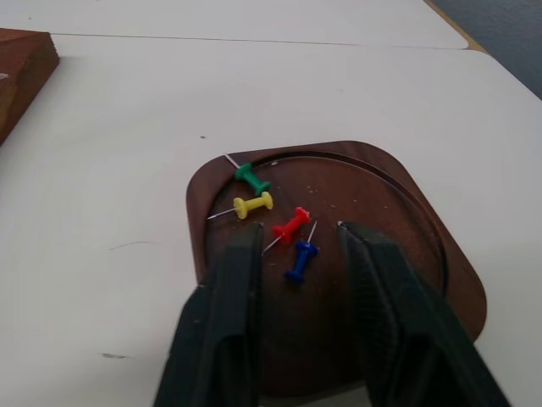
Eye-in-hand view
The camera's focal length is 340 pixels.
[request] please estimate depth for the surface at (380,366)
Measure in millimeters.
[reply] 64 millimeters
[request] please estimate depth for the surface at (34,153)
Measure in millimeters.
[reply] 151 millimeters
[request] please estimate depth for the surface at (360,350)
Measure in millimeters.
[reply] 71 millimeters
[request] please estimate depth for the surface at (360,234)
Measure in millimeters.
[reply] 81 millimeters
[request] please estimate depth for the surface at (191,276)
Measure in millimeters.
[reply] 115 millimeters
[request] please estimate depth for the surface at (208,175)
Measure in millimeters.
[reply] 140 millimeters
